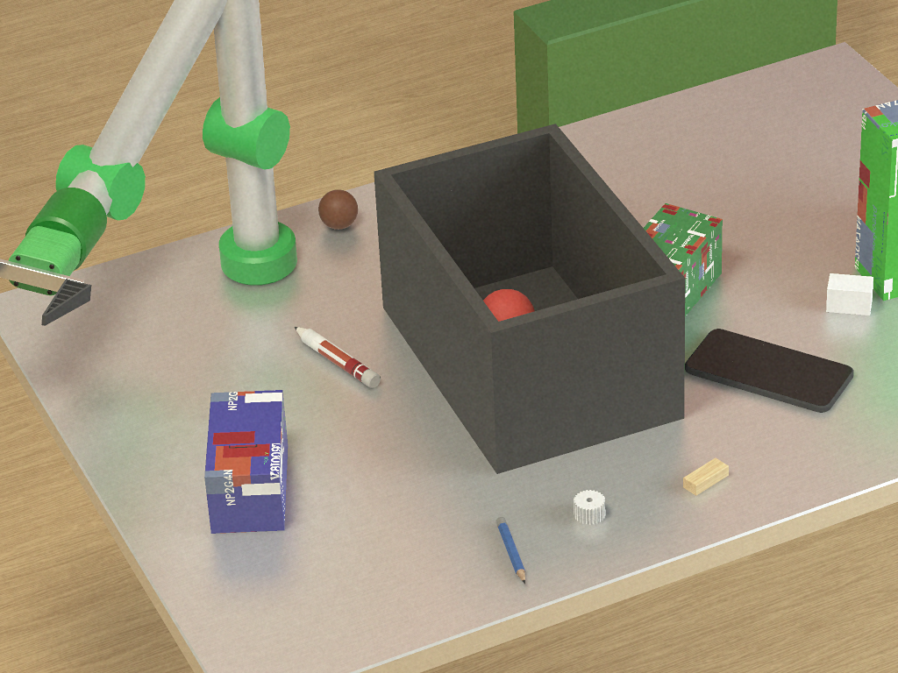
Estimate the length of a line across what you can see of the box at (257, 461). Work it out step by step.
Real span ~ 8.0 cm
Edges: (206, 461), (287, 461)
Apparent span = 287 - 206 = 81 px
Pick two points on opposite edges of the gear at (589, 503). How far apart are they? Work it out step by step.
Real span ~ 3.3 cm
Edges: (589, 490), (589, 524)
Apparent span = 524 - 490 = 34 px
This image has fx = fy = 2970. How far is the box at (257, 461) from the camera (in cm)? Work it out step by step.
Distance = focal length * real span / apparent span = 2970 * 8.0 / 81 = 293.3 cm
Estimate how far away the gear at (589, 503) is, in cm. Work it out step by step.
Distance = focal length * real span / apparent span = 2970 * 3.3 / 34 = 288.3 cm
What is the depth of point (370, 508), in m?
2.824
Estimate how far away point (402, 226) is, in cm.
293.7
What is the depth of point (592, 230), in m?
2.979
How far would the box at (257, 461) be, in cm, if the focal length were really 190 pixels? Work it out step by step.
Distance = focal length * real span / apparent span = 190 * 8.0 / 81 = 18.8 cm
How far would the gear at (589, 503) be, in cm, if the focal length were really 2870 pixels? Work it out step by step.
Distance = focal length * real span / apparent span = 2870 * 3.3 / 34 = 278.6 cm
